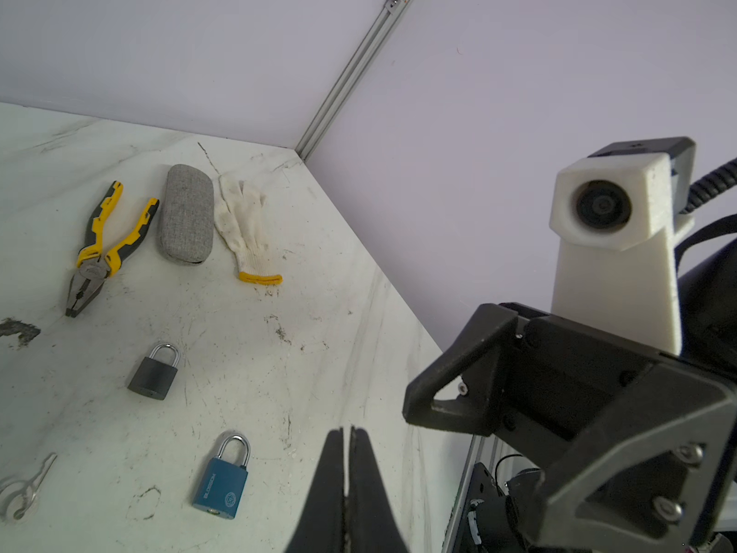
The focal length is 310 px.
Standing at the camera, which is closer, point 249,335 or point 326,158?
point 249,335

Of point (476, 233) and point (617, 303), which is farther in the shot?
point (476, 233)

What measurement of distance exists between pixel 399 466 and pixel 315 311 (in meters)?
0.238

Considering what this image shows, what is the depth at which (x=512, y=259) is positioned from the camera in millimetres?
656

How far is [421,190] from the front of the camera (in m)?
0.710

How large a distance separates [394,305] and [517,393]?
496mm

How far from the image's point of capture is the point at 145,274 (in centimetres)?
33.7

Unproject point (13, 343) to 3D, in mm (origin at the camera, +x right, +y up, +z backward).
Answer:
(-285, -50, -232)

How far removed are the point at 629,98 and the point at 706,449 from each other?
0.606 m

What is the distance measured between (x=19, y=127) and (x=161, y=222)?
18.1 centimetres

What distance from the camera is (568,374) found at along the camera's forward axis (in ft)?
0.497

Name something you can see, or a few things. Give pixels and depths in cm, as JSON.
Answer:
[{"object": "matte dark grey padlock", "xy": [155, 371], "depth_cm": 28.1}]

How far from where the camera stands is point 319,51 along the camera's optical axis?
61.7 centimetres

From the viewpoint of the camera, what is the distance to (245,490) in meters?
0.291

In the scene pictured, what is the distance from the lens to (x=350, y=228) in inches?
29.04

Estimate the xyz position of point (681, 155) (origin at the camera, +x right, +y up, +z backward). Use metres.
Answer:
(0.115, 0.042, -0.122)

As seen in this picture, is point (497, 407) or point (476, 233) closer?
point (497, 407)

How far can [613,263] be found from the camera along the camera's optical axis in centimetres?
14.0
